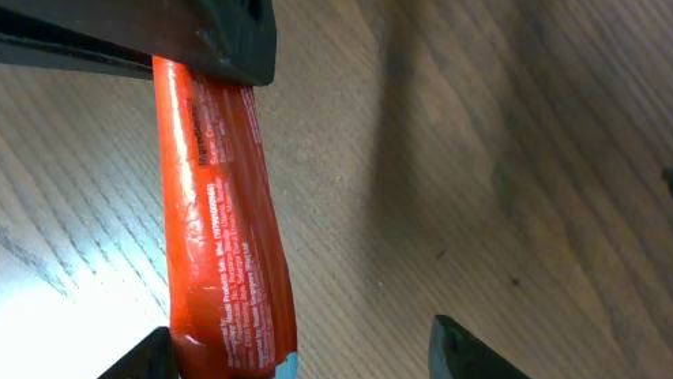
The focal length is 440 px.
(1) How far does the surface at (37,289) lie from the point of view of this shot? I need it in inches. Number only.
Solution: 7.6
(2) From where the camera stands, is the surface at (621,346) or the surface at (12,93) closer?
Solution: surface at (12,93)
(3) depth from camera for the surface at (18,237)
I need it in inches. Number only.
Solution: 7.5
